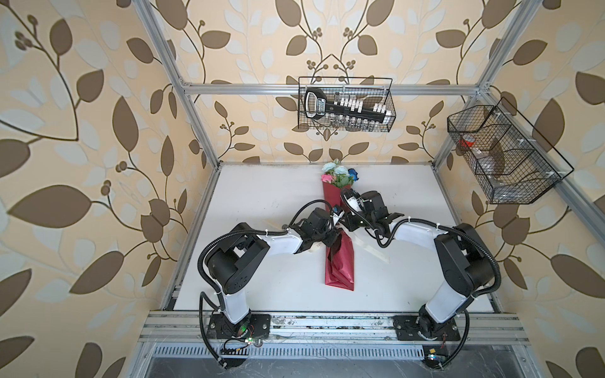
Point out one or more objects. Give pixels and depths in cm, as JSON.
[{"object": "pink fake rose", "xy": [326, 178], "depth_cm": 109.2}, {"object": "black tool in basket", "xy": [317, 106], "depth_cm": 87.9}]
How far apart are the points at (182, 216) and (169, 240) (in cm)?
12.5
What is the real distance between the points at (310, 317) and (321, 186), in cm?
54.4
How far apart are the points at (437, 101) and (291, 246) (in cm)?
87.2
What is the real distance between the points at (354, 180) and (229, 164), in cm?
66.4
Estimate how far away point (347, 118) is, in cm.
89.8
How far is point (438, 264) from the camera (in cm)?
51.3
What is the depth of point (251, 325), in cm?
74.9
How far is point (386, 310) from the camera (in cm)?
78.6
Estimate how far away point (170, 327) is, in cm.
76.9
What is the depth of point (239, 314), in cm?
62.5
